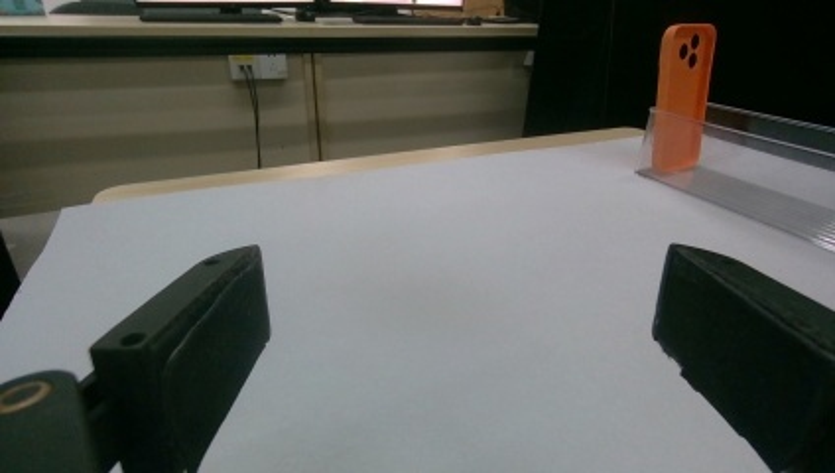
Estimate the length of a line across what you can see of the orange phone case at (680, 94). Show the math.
Actual span ≈ 15.1 cm
Endpoints: (670, 169), (691, 25)
Apparent span = √((691 - 670)² + (169 - 25)²) = 146 px
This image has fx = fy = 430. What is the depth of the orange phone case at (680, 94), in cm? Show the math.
Distance from the camera = focal length · actual span / apparent span = 430 · 15.1 / 146 = 44.5 cm
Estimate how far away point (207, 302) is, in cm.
7.1
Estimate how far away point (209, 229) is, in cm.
34.3
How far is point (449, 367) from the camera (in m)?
0.22
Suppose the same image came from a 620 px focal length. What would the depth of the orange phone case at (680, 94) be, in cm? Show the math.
Distance from the camera = focal length · actual span / apparent span = 620 · 15.1 / 146 = 64.1 cm
